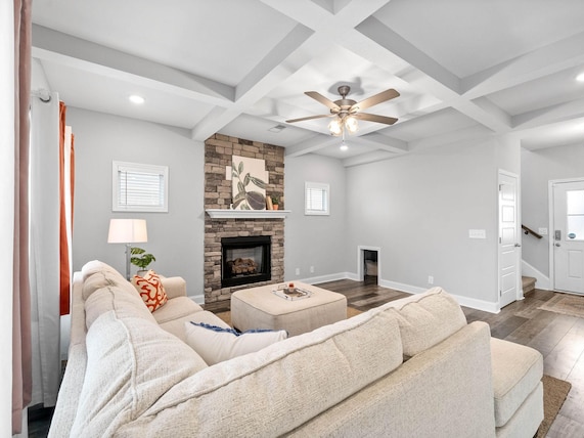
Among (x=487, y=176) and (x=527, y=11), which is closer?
(x=527, y=11)

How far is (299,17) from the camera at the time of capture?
173 cm

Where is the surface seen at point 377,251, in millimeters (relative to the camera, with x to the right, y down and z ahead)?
(1774, 664, 5683)

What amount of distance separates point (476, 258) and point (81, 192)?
5543 millimetres

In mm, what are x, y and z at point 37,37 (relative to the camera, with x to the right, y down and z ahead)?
(-1841, -1315, 2105)

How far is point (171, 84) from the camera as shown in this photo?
104 inches

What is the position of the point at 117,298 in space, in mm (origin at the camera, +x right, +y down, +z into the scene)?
(-871, 397, 1435)

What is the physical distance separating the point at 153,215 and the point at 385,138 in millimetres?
3787

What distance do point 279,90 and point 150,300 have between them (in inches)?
98.1

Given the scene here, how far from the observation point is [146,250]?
4004mm

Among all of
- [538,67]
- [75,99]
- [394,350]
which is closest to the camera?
[394,350]

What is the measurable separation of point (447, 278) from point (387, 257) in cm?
120

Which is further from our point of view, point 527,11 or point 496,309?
point 496,309

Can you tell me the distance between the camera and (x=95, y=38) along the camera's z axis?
2263mm

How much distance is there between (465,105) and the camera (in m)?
2.96

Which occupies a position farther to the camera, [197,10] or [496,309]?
[496,309]

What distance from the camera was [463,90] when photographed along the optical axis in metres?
2.71

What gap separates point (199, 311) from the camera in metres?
2.56

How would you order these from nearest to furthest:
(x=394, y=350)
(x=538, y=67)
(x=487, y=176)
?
(x=394, y=350), (x=538, y=67), (x=487, y=176)

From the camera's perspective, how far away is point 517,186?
14.7 ft

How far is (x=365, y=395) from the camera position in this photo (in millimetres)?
838

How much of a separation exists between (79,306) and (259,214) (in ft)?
11.1

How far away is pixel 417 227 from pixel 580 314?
7.92 ft
